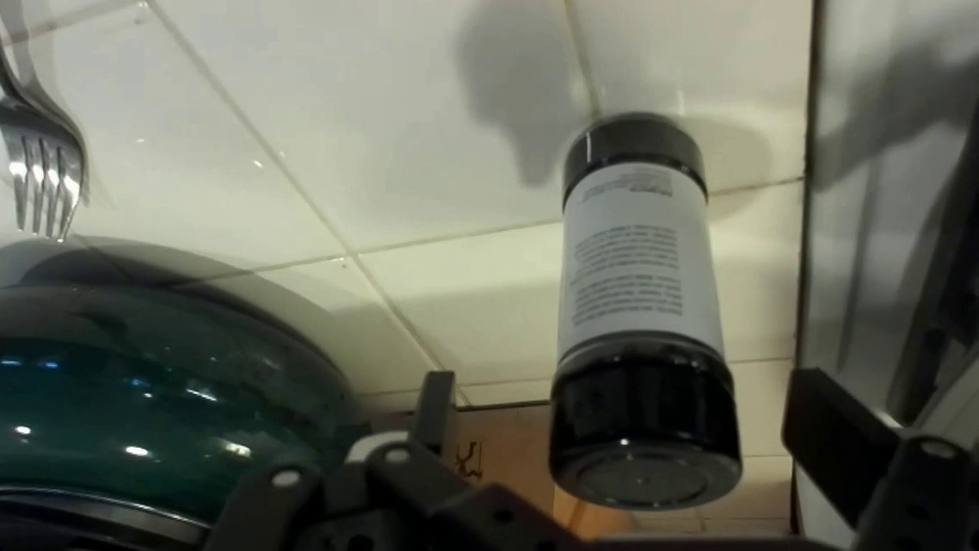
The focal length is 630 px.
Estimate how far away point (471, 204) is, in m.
0.231
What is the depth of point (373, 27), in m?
0.178
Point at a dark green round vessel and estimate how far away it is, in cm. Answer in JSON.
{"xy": [133, 393], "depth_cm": 25.0}
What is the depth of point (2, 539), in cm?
28.2
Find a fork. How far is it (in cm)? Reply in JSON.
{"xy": [45, 149], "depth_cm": 21.8}
